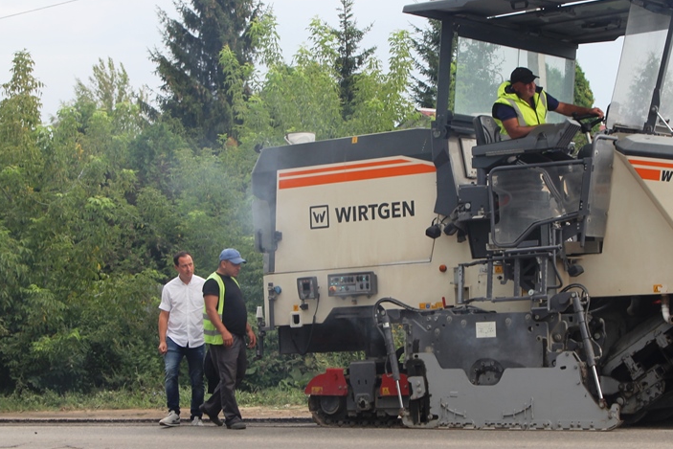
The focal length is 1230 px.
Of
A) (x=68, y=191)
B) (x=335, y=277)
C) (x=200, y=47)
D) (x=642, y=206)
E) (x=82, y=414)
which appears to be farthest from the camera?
(x=200, y=47)

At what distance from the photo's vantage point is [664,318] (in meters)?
9.96

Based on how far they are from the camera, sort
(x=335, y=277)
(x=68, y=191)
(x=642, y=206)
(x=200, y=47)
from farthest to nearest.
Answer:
(x=200, y=47) → (x=68, y=191) → (x=335, y=277) → (x=642, y=206)

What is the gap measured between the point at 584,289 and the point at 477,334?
1.02 m

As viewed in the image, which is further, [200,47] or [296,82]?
[200,47]

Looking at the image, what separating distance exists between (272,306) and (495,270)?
2.71m

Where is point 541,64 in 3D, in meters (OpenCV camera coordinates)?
(1.96, -1.53, 11.77)

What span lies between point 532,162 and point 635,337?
170cm

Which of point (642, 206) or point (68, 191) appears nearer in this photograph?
point (642, 206)

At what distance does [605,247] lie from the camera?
1022 centimetres

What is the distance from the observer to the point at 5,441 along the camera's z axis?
37.3ft

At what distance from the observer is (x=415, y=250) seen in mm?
11457

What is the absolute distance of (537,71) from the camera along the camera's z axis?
38.5 ft

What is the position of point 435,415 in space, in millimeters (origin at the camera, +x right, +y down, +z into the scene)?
(856, 1653, 10657)

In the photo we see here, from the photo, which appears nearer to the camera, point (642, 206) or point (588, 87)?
point (642, 206)

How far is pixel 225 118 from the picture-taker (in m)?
49.5

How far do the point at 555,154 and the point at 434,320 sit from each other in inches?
71.3

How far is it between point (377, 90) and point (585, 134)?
45.0 ft

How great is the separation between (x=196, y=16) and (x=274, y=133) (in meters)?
30.4

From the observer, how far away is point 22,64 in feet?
83.1

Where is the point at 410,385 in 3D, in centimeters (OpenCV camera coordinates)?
(65, 141, 1078)

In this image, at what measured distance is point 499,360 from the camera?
10337mm

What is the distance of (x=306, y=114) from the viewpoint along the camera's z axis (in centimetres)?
2374
